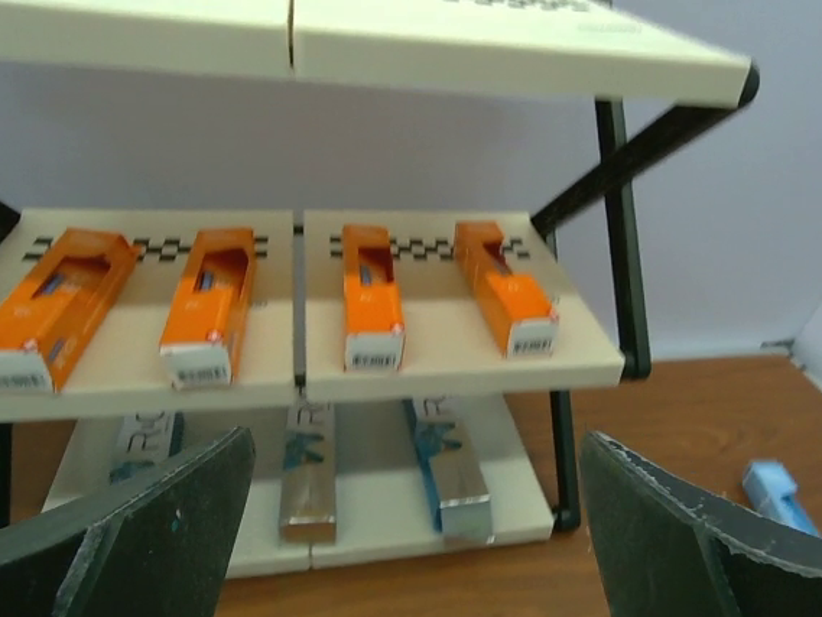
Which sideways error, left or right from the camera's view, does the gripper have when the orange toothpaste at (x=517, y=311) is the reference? left
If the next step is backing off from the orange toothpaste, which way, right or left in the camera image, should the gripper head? left
